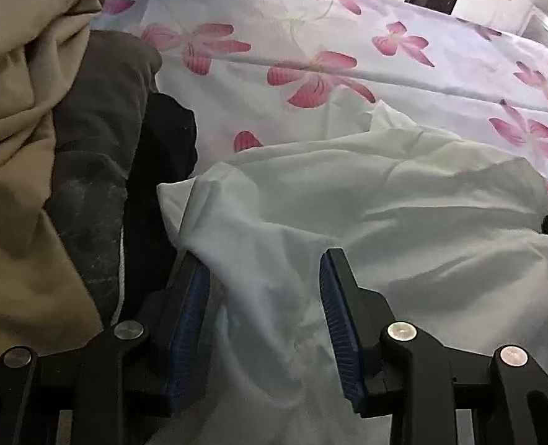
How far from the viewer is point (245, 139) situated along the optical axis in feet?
0.846

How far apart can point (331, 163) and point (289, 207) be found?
32 millimetres

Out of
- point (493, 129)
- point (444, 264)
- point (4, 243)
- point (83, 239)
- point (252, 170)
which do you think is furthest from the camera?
point (493, 129)

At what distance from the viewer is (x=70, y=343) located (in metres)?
0.103

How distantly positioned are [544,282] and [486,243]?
0.035 m

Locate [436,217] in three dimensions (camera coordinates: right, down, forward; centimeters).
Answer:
(7.4, 0.0, 16.5)

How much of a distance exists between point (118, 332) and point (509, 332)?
0.141m

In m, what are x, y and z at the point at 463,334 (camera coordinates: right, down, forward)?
(0.073, 0.047, 0.134)

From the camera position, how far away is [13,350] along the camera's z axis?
69mm

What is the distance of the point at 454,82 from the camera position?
1.229 ft

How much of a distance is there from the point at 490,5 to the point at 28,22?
8.065 ft

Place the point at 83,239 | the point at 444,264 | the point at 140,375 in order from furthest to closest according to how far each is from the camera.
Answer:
1. the point at 444,264
2. the point at 83,239
3. the point at 140,375

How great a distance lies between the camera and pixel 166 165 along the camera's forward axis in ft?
0.609

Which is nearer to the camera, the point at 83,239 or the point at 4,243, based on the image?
the point at 4,243

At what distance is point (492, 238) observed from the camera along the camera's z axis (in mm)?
162

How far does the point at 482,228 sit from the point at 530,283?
0.037 meters

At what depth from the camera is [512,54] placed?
0.477m

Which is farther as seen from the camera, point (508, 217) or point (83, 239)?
point (508, 217)

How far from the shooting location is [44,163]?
0.402ft

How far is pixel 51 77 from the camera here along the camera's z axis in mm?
136

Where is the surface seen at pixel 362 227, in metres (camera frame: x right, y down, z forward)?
(0.039, 0.003, 0.164)

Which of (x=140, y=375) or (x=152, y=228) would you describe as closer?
(x=140, y=375)

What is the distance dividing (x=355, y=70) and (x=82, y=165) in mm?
283
